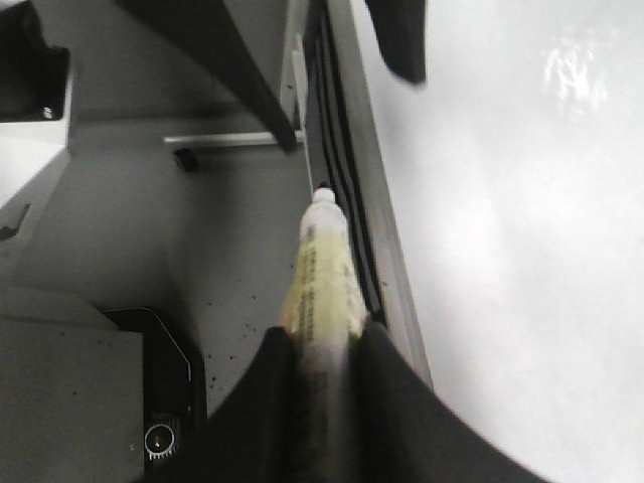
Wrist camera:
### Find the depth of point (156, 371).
About 904 millimeters.

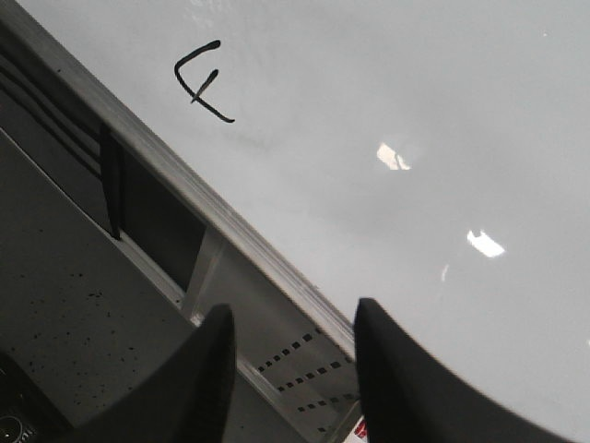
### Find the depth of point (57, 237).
About 1095 millimeters.

